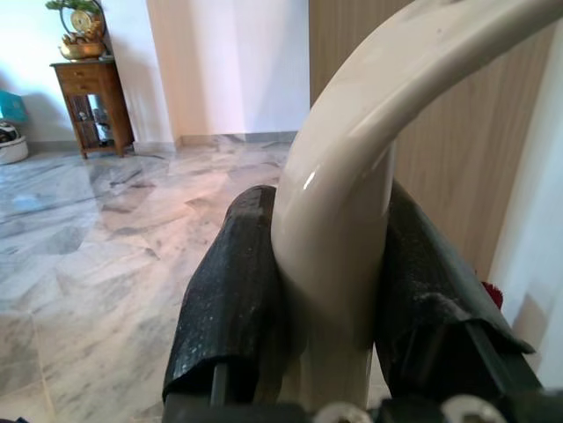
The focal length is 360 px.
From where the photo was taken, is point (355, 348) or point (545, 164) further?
point (545, 164)

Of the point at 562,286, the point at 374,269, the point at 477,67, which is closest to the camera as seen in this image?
the point at 374,269

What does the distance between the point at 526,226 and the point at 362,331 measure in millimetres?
905

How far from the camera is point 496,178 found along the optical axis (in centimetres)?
81.3

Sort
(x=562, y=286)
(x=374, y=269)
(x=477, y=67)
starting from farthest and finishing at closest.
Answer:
(x=562, y=286) → (x=477, y=67) → (x=374, y=269)

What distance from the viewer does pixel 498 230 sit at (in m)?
0.864

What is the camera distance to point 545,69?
28.11 inches

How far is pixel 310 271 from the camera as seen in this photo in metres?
0.063

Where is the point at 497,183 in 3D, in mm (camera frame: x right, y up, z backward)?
(498, 53, -818)

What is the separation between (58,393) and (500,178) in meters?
1.244

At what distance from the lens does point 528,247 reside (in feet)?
2.586

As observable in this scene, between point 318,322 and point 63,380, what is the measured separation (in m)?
1.202

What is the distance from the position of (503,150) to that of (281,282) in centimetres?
88.5

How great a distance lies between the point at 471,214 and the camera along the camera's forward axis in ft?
2.791

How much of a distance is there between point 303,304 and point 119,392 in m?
1.081

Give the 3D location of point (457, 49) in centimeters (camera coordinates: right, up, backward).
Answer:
(4.3, 3.8, -8.7)

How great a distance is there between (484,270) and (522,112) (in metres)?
0.395

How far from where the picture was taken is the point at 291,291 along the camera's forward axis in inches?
2.59

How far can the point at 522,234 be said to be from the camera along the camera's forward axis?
0.807m

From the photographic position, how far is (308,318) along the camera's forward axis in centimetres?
6.7

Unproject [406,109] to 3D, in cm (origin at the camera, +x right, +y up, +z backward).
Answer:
(3.4, 2.6, -9.6)

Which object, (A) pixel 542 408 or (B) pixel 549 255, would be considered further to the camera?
(B) pixel 549 255

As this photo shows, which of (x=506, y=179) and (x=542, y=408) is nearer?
(x=542, y=408)
